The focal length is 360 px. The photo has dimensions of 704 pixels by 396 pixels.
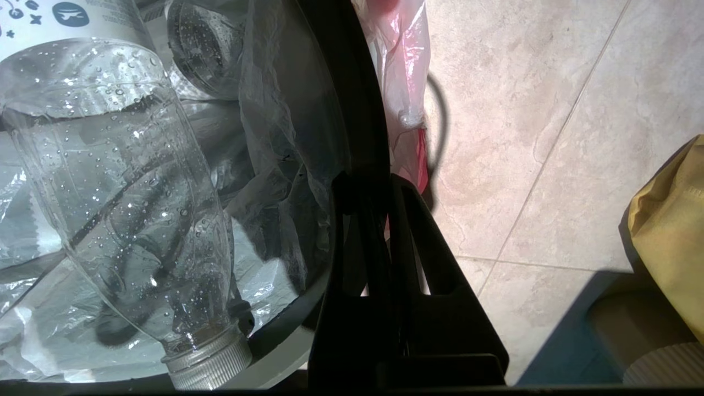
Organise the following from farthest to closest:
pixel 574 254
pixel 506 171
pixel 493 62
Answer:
pixel 574 254 → pixel 506 171 → pixel 493 62

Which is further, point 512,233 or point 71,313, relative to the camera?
point 512,233

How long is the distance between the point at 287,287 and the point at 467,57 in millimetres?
322

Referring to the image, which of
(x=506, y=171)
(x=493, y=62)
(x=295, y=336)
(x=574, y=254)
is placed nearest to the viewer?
(x=295, y=336)

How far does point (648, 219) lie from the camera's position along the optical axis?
47.1cm

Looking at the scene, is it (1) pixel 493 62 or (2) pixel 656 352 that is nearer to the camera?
(1) pixel 493 62

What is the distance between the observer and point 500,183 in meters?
0.456

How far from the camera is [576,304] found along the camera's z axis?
0.593 m

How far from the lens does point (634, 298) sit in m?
0.569

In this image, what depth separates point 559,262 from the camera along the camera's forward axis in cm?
53.7

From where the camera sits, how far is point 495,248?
0.513 meters

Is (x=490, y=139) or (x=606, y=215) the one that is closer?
(x=490, y=139)

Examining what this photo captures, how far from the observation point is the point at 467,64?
1.225 feet

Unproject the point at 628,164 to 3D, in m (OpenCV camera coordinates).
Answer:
(0.360, -0.045, 0.456)

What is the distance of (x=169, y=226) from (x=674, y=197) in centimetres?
56.4

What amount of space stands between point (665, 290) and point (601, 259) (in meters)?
0.083

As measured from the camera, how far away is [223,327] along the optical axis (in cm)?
15.0

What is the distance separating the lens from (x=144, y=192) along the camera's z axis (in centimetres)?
14.8

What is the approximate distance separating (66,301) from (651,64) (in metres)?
0.549

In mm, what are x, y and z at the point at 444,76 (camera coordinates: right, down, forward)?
(98, -130, 378)

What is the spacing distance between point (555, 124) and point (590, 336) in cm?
45.1

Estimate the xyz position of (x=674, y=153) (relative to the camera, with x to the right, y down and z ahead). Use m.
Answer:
(0.416, -0.059, 0.452)

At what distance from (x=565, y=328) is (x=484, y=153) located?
1.336ft
